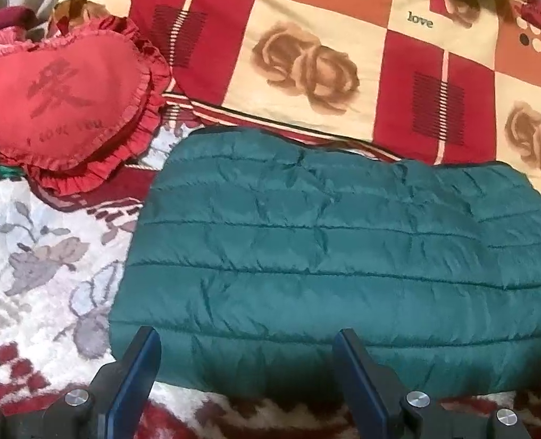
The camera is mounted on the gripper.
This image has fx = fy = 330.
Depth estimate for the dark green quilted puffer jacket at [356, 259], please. Roughly 0.211 m from the viewpoint.
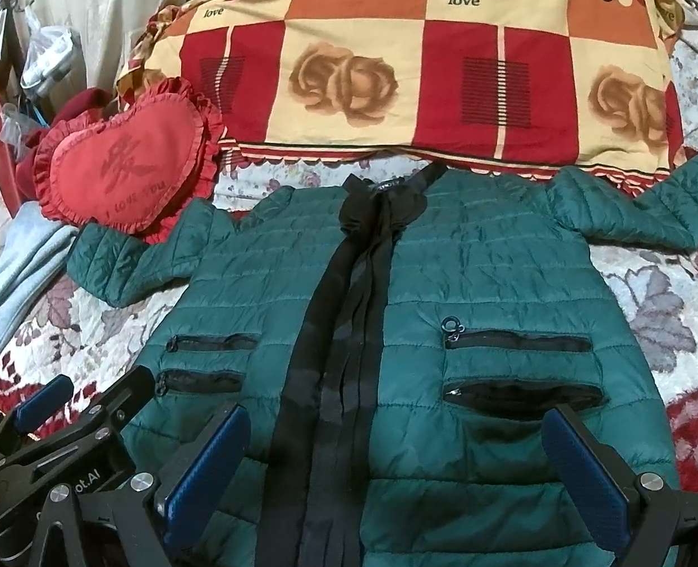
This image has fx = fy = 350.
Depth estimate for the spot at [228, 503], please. Roughly 0.189 m from the viewpoint.
